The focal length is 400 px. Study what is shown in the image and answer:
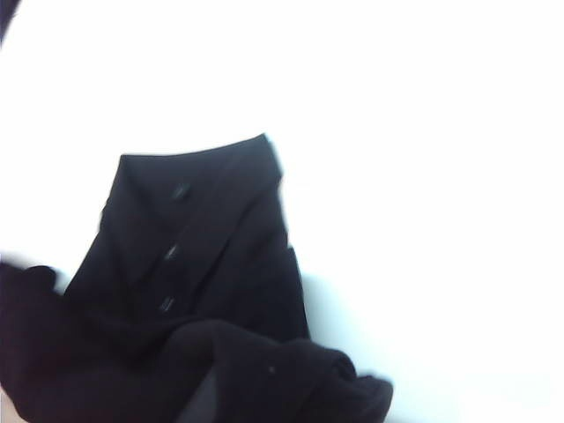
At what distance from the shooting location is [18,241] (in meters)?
0.530

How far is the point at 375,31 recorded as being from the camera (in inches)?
11.54

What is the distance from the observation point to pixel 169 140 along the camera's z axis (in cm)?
39.7

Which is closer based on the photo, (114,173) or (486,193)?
(486,193)

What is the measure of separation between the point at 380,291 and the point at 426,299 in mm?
28

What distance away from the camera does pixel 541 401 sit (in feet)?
0.639

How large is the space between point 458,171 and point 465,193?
1.4cm

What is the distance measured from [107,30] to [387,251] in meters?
0.470

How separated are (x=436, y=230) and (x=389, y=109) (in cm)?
8.9

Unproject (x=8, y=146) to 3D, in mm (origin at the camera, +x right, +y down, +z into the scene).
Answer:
(-426, -97, 614)

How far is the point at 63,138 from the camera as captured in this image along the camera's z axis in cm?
51.9

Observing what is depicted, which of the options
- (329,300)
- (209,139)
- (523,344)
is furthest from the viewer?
(209,139)

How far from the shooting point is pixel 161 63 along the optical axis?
1.426 ft

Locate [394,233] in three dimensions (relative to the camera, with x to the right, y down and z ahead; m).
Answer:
(0.067, 0.014, 0.251)

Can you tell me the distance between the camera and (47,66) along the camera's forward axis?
0.596 m

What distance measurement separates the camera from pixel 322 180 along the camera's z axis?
0.289 metres

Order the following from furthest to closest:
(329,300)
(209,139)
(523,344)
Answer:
(209,139) > (329,300) > (523,344)

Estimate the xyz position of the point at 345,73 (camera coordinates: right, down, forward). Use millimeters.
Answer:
(43, -102, 300)

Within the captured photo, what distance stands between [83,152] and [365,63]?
1.179 ft

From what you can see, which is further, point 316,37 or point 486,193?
point 316,37

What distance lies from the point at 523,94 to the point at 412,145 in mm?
65

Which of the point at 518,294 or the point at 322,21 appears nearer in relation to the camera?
the point at 518,294

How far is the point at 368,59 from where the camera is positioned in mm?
291
